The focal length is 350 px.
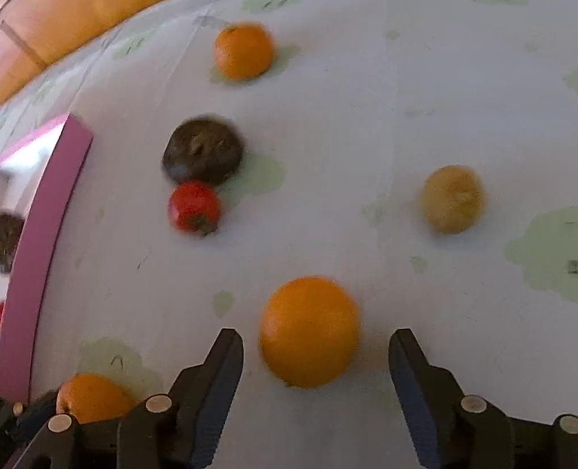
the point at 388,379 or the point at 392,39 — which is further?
the point at 392,39

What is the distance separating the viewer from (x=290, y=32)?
8.93 inches

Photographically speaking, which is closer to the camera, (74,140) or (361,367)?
(361,367)

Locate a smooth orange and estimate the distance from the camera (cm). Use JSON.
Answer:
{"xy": [310, 331], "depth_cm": 10.9}

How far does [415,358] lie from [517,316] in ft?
0.181

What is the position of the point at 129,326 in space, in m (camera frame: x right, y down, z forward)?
(-0.086, 0.048, 0.168)

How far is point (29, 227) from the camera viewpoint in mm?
193

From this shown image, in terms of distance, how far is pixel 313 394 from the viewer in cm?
12.6

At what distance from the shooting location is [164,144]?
0.217 m

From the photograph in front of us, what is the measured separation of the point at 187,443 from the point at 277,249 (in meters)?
0.102

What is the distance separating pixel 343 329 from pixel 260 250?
0.063m

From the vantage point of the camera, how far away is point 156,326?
0.163 m

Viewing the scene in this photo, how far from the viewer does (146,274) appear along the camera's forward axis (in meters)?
0.178

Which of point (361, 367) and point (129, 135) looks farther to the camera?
point (129, 135)

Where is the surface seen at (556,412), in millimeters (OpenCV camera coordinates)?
(99, 67, 90)

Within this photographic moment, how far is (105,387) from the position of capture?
0.134 m

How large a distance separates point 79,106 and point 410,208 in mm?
341

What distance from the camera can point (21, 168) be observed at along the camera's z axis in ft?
0.957
